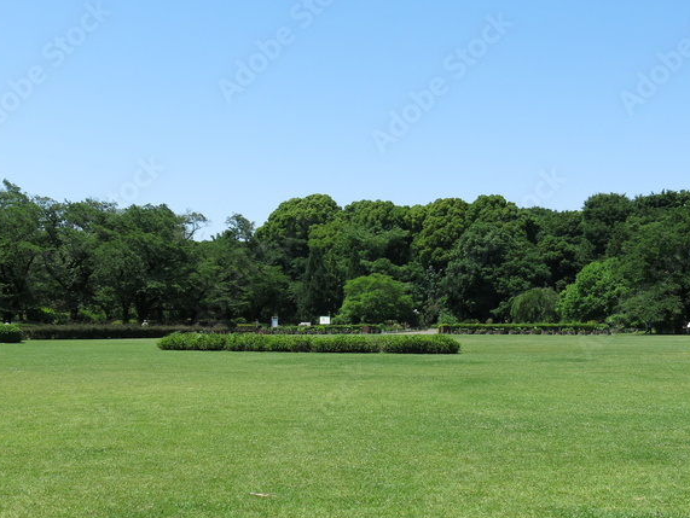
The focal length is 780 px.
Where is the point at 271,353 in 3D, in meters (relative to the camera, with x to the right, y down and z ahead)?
(-2.79, 3.61, 29.48)

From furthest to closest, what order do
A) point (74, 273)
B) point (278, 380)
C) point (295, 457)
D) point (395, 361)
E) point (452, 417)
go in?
point (74, 273) > point (395, 361) > point (278, 380) > point (452, 417) > point (295, 457)

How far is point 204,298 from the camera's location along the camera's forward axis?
63.1 metres

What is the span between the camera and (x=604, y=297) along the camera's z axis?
64.1 meters

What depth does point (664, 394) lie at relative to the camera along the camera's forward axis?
45.2 ft

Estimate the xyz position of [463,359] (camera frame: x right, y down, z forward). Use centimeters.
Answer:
(389, 331, 2537)

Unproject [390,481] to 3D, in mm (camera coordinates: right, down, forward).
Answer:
(413, 2001, 6867)

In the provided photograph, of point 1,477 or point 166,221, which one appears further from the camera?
point 166,221

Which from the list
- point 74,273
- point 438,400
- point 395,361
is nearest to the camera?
point 438,400

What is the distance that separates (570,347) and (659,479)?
28232mm

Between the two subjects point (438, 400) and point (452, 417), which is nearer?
point (452, 417)

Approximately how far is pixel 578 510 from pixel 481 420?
4.74 m

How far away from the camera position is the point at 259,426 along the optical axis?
10135 mm

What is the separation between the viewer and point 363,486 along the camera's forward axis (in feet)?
21.9

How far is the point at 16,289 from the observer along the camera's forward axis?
2121 inches

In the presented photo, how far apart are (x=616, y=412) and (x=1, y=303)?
48.2 metres

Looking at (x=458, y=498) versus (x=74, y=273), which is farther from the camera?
(x=74, y=273)

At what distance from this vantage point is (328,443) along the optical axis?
8793 mm

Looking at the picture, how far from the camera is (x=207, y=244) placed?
67631 millimetres

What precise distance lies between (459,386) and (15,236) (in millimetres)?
45884

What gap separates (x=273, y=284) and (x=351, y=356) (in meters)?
44.6

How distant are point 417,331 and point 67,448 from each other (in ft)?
186

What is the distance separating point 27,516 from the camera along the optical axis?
5798mm
